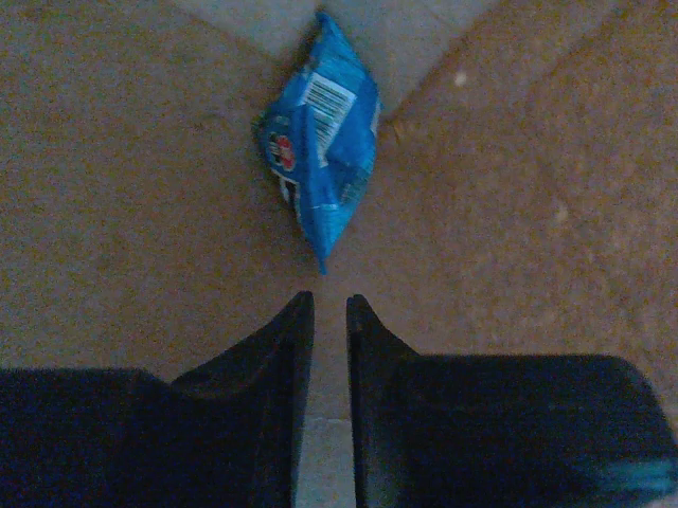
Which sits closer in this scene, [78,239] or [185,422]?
[185,422]

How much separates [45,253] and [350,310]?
101mm

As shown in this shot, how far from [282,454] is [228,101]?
159 mm

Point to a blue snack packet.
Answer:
[324, 138]

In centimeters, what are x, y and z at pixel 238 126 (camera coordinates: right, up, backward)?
(-4.9, 5.6, -18.8)

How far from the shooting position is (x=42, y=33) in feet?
0.477

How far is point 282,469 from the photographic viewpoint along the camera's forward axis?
3.01 inches

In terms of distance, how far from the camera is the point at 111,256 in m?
0.145

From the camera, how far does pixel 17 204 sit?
13.1 cm

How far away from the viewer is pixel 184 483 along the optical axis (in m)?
0.041

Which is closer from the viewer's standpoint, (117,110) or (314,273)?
(117,110)

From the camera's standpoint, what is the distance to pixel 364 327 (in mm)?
105

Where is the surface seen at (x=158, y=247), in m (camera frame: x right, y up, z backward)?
(-0.071, 0.001, -0.156)

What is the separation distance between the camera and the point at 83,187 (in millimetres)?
144

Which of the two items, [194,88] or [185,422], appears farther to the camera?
[194,88]

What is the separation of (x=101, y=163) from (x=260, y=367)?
0.370 ft

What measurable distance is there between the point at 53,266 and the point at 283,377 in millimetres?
101

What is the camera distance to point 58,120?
0.143 metres
